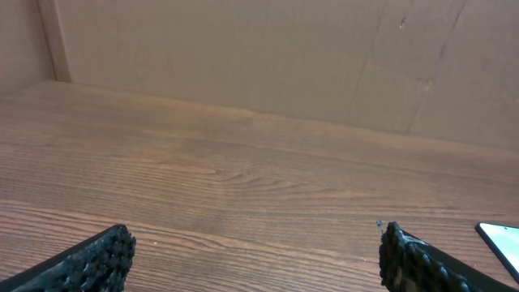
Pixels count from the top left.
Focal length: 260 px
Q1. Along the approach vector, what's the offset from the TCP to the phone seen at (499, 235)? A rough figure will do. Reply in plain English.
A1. Moving straight along its axis, the tool tip reaches the level of the phone seen at (499, 235) after 19 cm.

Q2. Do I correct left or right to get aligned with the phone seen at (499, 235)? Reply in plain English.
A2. With the gripper as reference, the phone seen at (499, 235) sits to the right.

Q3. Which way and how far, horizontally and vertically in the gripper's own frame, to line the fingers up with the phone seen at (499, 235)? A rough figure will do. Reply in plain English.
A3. The alignment correction needed for the phone seen at (499, 235) in the gripper's frame is 32 cm to the right and 19 cm down.

